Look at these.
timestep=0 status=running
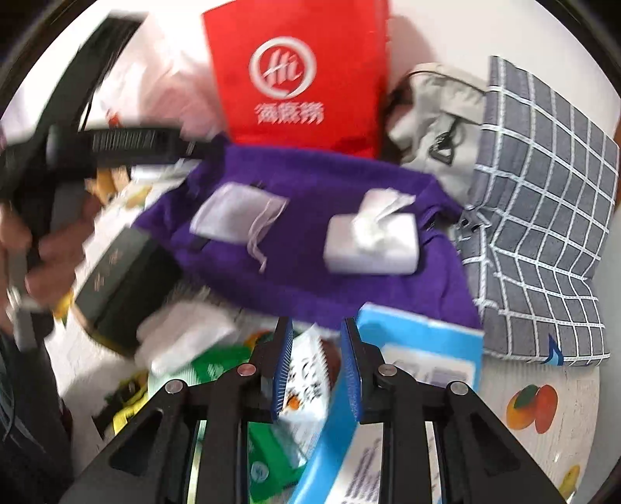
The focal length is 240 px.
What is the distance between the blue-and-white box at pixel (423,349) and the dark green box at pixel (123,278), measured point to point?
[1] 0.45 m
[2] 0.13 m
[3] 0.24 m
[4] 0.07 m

3

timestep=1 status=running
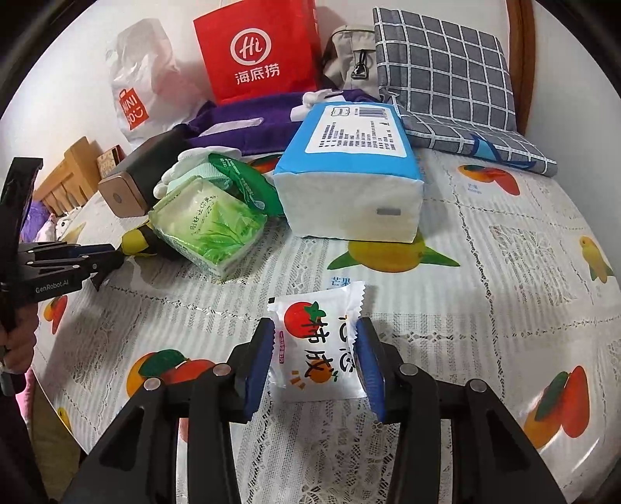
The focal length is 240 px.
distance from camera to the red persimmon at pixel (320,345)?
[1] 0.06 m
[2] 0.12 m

2

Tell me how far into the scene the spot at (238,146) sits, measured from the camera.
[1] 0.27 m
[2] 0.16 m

1

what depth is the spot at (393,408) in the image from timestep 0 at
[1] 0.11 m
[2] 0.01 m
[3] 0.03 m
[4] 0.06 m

4

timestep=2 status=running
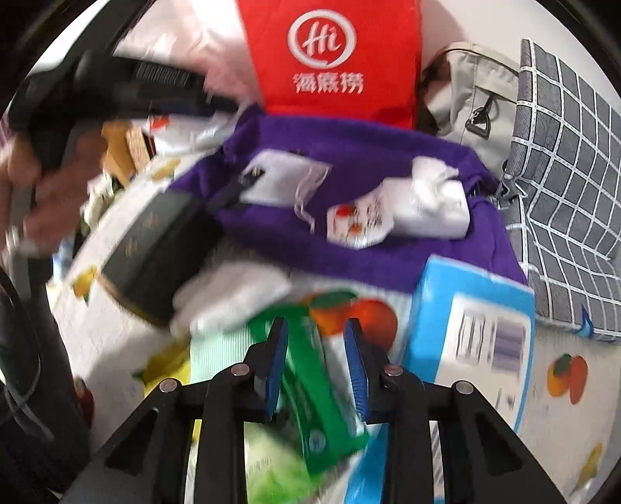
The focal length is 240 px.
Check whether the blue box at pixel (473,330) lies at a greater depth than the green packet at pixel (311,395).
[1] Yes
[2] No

2

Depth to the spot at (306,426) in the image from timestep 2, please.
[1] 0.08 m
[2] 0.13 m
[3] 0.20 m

2

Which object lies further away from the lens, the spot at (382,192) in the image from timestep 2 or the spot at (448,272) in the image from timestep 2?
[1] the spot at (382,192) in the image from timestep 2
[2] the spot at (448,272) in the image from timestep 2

1

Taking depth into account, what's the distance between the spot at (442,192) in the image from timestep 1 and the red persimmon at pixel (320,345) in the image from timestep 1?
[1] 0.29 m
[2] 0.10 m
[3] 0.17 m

3

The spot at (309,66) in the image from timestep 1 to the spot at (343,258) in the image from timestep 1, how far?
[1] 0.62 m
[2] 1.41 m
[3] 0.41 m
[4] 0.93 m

3

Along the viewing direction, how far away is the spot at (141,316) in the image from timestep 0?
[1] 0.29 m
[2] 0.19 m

2

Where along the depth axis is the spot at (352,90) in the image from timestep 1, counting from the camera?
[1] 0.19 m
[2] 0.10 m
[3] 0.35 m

3

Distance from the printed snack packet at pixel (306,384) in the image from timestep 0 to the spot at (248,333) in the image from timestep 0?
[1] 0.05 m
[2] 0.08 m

2

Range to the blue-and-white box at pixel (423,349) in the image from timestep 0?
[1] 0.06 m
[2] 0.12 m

2

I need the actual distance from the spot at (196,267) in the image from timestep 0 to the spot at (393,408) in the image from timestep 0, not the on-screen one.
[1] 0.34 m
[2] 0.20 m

2

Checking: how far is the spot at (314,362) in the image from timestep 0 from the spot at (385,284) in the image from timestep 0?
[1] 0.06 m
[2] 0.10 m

2

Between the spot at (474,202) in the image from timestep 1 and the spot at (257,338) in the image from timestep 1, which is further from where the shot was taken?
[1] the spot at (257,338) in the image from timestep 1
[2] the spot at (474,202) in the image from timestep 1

2

